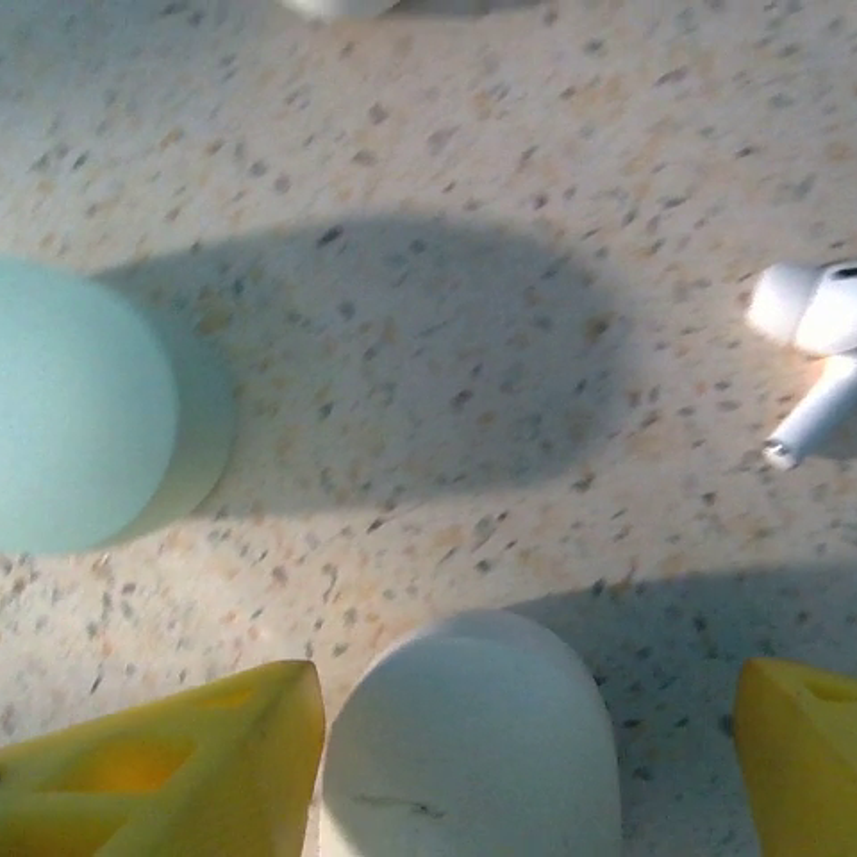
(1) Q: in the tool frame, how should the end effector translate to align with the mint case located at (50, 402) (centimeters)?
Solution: 6.4 left / 3.5 up
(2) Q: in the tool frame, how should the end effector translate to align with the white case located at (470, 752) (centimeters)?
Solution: 0.7 left / 0.3 down
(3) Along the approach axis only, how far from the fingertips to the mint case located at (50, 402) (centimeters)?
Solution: 1.6
